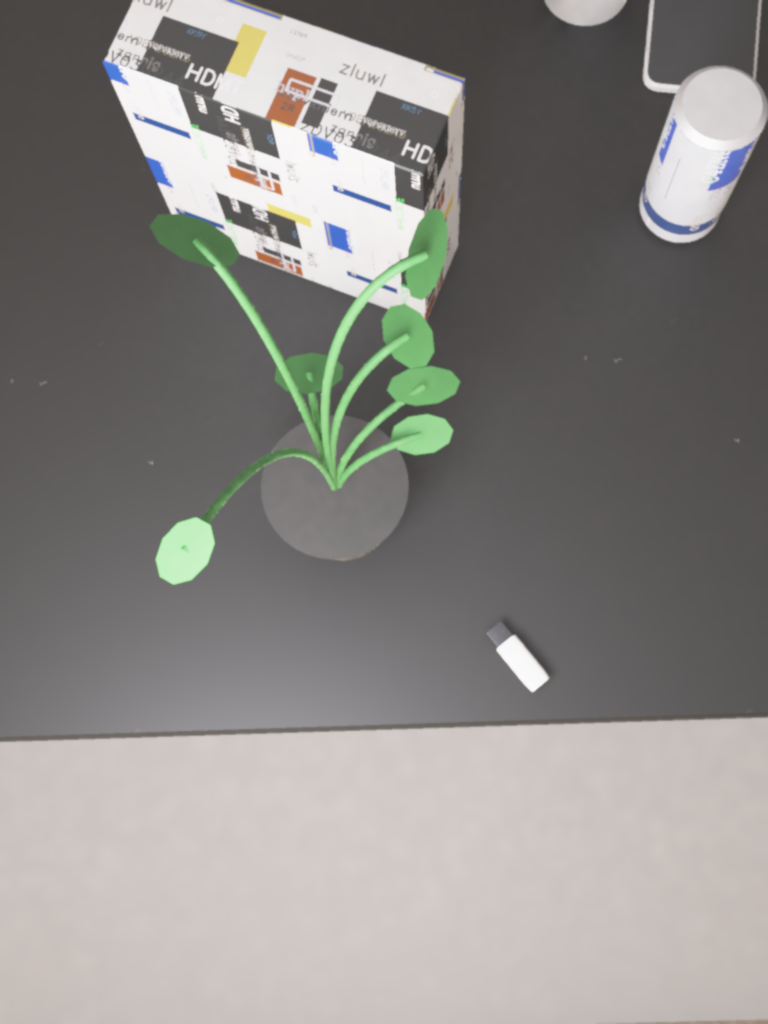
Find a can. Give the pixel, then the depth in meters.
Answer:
[702,152], 0.743 meters

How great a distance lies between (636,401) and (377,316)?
0.178 m

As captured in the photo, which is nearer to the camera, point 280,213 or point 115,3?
point 280,213

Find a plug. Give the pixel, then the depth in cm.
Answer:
(517, 656), 80.1 cm

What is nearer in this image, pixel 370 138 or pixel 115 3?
pixel 370 138

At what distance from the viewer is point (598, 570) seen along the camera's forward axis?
0.820 meters

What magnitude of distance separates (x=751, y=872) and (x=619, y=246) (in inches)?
39.83

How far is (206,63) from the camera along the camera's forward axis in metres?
0.671

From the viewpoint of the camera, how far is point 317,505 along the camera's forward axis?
75.6cm

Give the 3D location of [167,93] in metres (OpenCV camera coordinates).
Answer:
(-0.113, -0.218, 0.680)

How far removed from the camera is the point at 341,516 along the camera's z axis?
2.475 feet

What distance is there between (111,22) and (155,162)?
19.9 cm

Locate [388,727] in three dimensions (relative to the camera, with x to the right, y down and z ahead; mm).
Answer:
(3, 133, 807)

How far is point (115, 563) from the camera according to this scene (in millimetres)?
833

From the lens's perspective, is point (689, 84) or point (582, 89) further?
point (582, 89)

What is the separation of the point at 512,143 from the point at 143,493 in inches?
13.45

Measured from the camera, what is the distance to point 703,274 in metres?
0.859

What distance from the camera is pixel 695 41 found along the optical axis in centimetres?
88.5

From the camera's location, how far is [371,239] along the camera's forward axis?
0.759m
